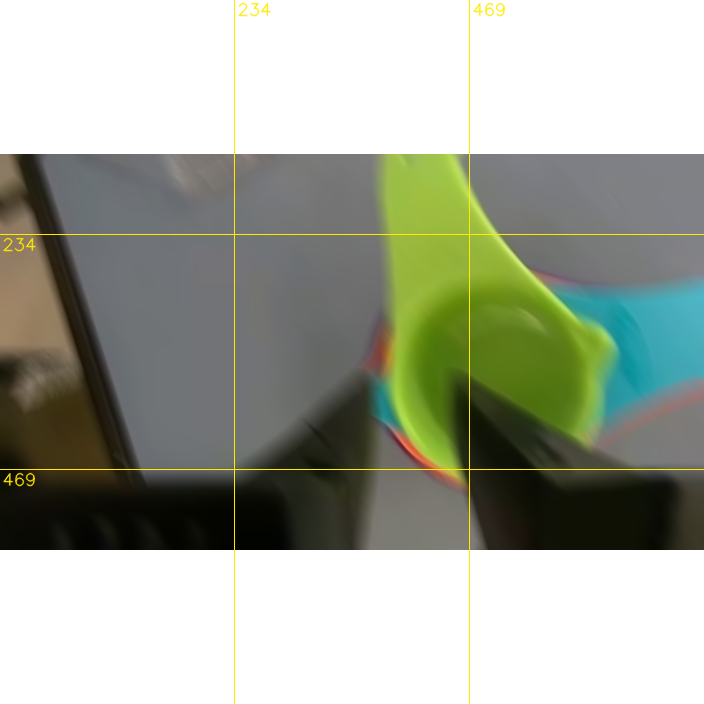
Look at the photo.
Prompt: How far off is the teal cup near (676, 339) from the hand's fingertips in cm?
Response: 8.2

